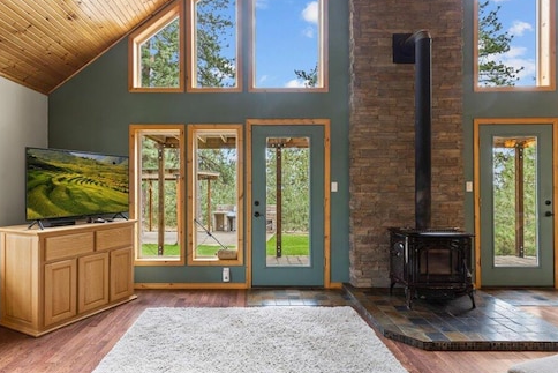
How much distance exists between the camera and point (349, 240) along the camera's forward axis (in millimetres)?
4757

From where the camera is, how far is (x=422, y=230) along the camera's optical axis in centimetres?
402

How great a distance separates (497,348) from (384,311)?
97 centimetres

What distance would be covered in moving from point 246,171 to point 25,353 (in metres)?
2.96

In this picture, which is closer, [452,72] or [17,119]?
[17,119]

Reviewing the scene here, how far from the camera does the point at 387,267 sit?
15.1 feet

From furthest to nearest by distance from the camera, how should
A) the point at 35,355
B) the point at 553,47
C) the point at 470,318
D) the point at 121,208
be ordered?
1. the point at 553,47
2. the point at 121,208
3. the point at 470,318
4. the point at 35,355

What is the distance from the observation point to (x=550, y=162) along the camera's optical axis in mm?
4948

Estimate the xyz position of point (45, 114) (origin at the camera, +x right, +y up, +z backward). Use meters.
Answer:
(-3.00, 0.92, -4.55)

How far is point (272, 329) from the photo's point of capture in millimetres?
3320

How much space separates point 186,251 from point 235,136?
1.63 metres

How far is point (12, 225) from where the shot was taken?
3825mm

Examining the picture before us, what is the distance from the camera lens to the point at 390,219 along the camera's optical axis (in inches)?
182

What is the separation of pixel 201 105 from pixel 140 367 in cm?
322

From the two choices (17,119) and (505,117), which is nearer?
(17,119)

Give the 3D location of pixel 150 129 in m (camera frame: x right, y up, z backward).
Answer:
(-1.69, 0.74, -4.73)

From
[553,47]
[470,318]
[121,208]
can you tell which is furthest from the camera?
[553,47]

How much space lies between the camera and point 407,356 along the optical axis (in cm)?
289

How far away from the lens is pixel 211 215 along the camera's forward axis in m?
4.82

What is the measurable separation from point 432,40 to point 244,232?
11.0ft

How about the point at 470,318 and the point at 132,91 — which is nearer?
the point at 470,318

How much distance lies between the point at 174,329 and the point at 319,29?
4046mm

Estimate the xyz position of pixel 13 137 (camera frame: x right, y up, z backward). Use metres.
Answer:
(-2.96, 0.54, -3.91)
